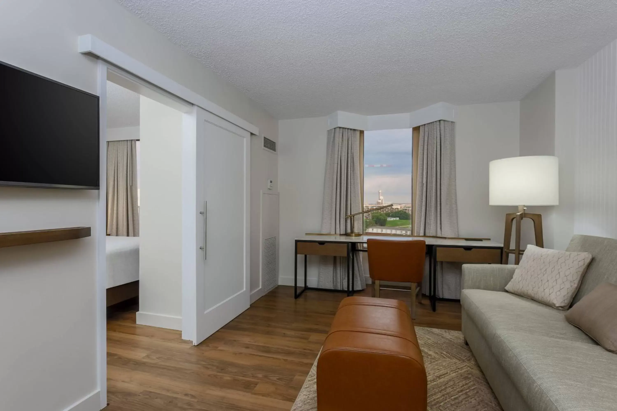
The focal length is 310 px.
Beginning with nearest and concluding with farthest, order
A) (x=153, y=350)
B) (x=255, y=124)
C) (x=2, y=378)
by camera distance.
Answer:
1. (x=2, y=378)
2. (x=153, y=350)
3. (x=255, y=124)

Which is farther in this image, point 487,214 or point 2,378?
point 487,214

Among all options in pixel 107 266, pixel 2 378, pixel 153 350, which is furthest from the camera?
pixel 107 266

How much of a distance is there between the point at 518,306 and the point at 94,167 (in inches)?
102

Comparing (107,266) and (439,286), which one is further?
(439,286)

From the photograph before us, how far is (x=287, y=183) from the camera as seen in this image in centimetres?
454

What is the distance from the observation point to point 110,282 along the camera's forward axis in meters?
2.99

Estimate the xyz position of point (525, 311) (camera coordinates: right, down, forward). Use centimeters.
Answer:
(129, 63, 184)

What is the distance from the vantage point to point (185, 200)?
2.60 m

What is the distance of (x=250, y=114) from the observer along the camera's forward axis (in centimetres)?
362

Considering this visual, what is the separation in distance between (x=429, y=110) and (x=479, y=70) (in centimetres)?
105

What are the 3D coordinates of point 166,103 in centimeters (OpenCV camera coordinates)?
(-110, -80, 241)

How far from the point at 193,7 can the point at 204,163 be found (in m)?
1.15

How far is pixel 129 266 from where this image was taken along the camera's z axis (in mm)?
3209

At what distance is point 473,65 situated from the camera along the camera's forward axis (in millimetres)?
2779

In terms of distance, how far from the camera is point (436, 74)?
297 cm

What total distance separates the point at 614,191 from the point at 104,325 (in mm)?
3694

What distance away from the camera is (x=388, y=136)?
4387 mm

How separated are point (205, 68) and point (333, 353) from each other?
2534mm

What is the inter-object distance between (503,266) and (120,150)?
580 cm

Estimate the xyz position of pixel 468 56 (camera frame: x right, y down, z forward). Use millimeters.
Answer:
(1341, -1253, 2600)

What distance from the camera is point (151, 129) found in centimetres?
300

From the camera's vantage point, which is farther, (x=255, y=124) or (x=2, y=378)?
(x=255, y=124)
